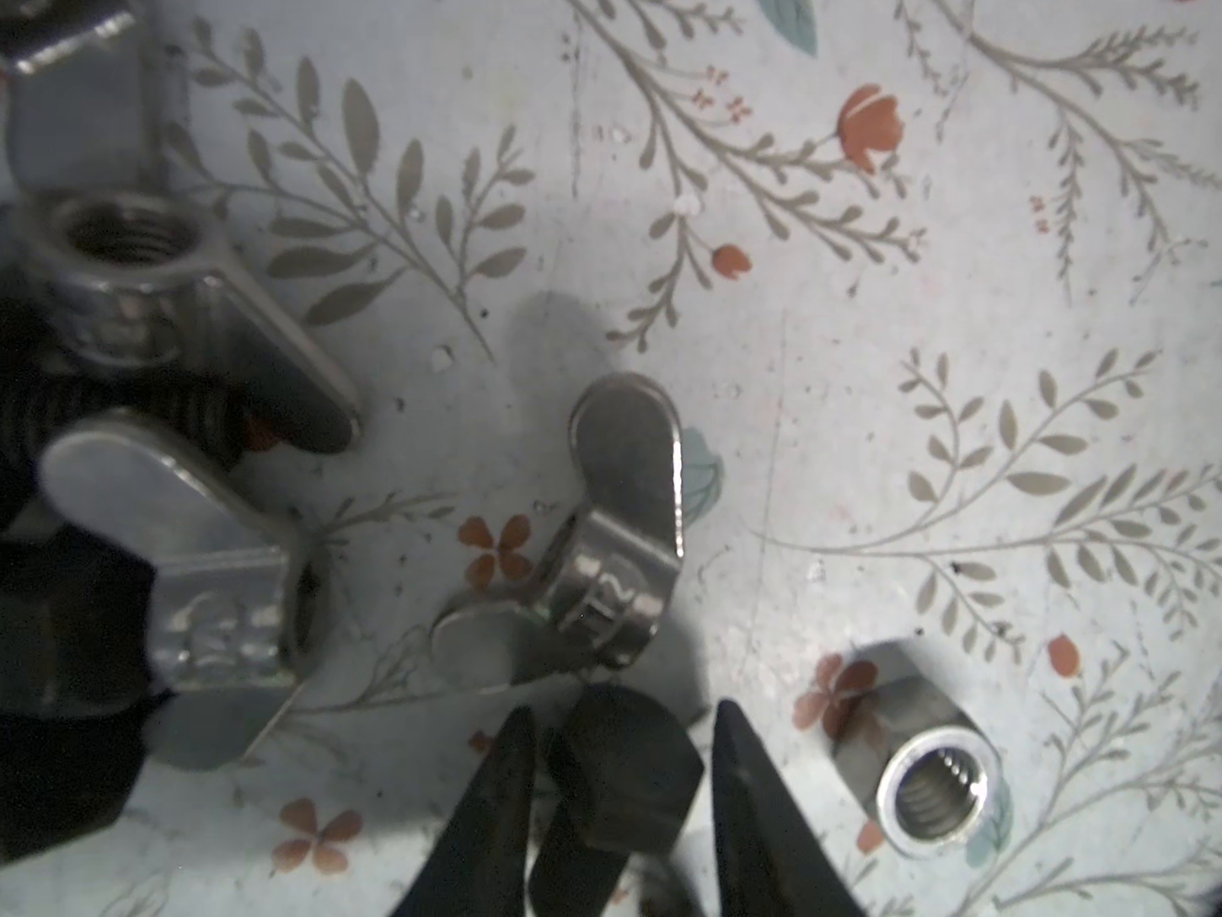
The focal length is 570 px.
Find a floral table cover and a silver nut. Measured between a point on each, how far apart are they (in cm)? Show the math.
Floral table cover: at (951, 181), depth ≈ 9.6 cm
Silver nut: at (922, 771), depth ≈ 10.0 cm
Gap in the image plane ≈ 9.6 cm
Depth gap = 10.0 − 9.6 = 0.4 cm
Distance = √(gap in the image plane² + depth gap²) = √(9.6² + 0.4²) = 9.6 cm
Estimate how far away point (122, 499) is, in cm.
6.6
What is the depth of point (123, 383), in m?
0.068
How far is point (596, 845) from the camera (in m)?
0.084
